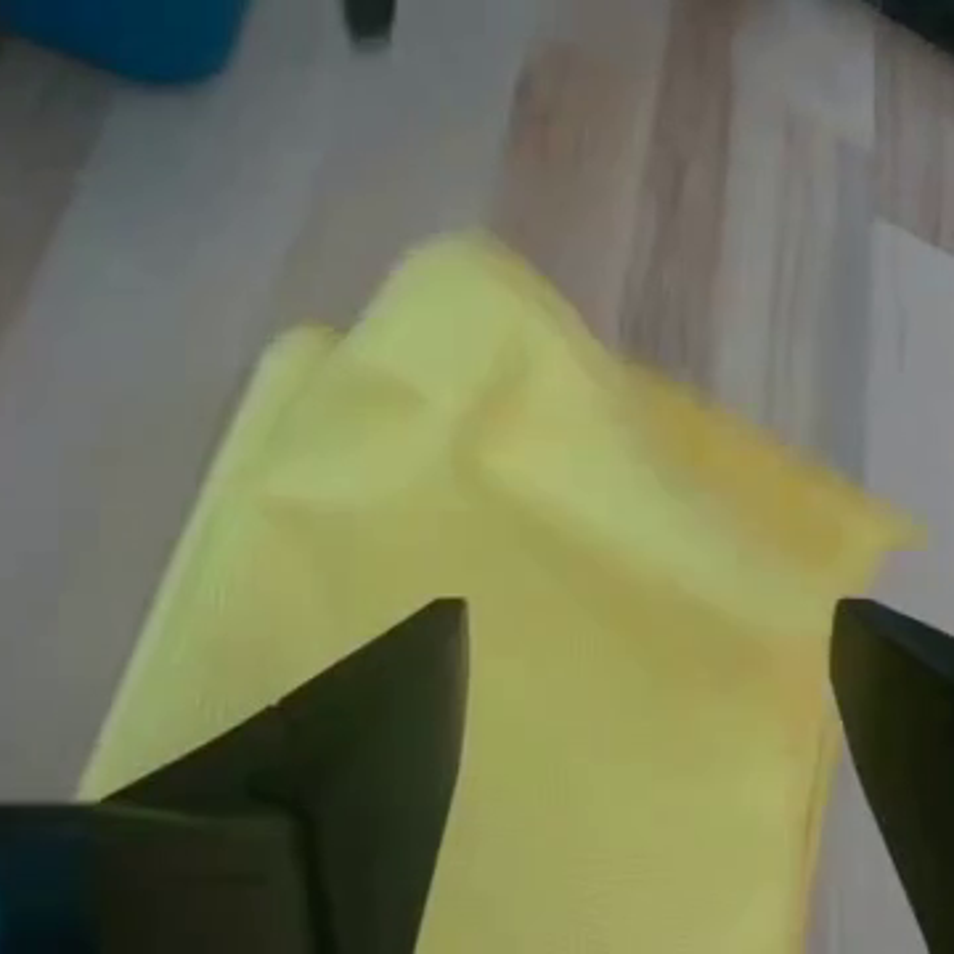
Looking at this frame, should the TCP go left to align with the yellow towel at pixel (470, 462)?
Yes.
Tell me the along-axis distance from the gripper's tips to the yellow towel. (Unit: inches) Roughly is fine.
Approximately 4 inches.
